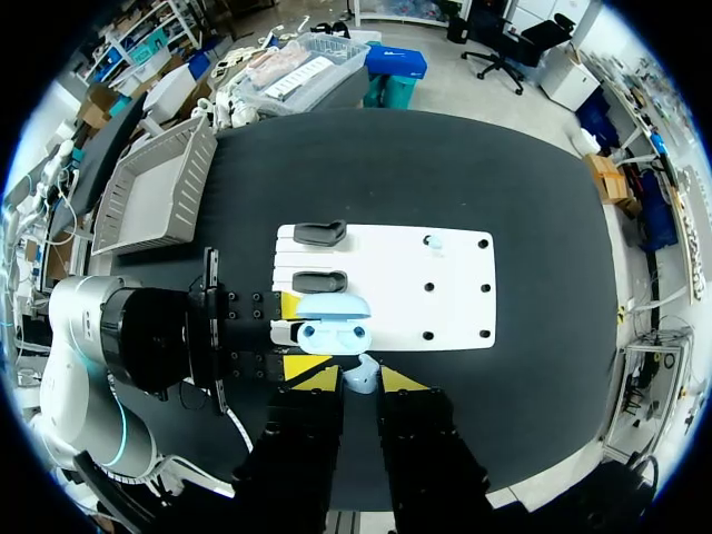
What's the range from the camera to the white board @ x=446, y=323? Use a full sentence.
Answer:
The range from the camera to the white board @ x=446, y=323 is 0.280 m.
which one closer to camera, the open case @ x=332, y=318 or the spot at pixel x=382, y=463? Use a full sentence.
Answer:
Comparing the open case @ x=332, y=318 and the spot at pixel x=382, y=463, the smaller distance from the camera belongs to the open case @ x=332, y=318.
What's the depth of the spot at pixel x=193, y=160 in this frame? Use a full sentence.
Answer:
The range from the camera to the spot at pixel x=193, y=160 is 0.282 m.
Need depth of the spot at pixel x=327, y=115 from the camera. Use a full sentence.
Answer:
The spot at pixel x=327, y=115 appears at a camera distance of 0.342 m.
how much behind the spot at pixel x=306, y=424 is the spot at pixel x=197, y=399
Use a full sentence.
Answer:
The depth of the spot at pixel x=197, y=399 exceeds that of the spot at pixel x=306, y=424 by 0.214 m.
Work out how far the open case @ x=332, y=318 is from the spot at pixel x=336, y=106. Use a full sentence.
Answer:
The open case @ x=332, y=318 and the spot at pixel x=336, y=106 are 0.662 m apart.
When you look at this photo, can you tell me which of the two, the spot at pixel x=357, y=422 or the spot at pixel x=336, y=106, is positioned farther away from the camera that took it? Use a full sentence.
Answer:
Seen from the camera, of the spot at pixel x=357, y=422 and the spot at pixel x=336, y=106 the further one is the spot at pixel x=336, y=106.
